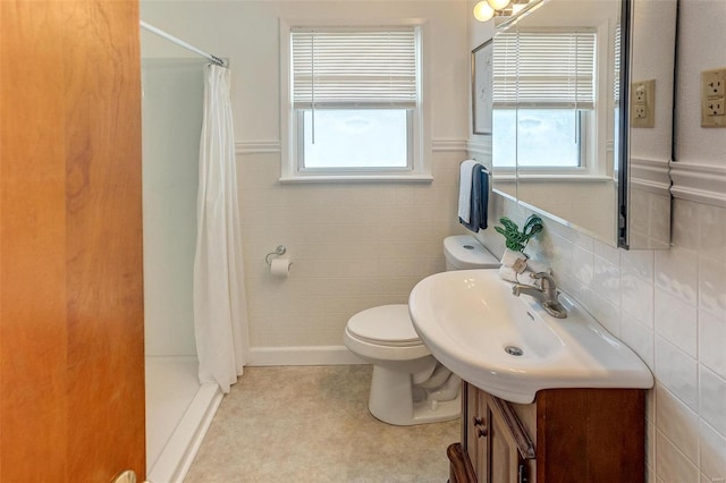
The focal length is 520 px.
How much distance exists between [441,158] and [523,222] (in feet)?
3.43

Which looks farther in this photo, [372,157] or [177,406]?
[372,157]

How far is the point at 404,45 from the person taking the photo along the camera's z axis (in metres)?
2.97

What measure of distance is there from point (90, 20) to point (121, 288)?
0.33m

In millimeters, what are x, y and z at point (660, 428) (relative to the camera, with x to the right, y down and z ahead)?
(618, 387, 1085)

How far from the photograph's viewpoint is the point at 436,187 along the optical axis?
3.01 meters

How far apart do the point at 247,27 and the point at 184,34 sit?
354mm

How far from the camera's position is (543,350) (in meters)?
1.40

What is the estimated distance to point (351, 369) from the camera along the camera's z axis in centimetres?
306

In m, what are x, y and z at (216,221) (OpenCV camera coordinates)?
(-0.75, -0.10, 2.67)

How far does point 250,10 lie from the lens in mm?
2873

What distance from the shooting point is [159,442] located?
2176 mm

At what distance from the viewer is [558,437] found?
44.4 inches

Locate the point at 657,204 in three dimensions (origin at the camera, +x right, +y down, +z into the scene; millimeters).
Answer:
(585, -73, 1038)

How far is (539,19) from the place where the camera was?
164cm

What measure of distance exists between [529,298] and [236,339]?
1782 mm

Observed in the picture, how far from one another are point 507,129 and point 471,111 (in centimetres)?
88

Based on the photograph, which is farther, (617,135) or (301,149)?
(301,149)

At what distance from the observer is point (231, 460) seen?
216 cm

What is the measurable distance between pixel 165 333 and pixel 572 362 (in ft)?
8.25

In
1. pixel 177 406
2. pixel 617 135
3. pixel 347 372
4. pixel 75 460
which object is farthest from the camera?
pixel 347 372

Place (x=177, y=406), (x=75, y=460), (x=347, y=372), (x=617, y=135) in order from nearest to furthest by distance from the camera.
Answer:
(x=75, y=460), (x=617, y=135), (x=177, y=406), (x=347, y=372)

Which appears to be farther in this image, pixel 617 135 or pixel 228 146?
pixel 228 146
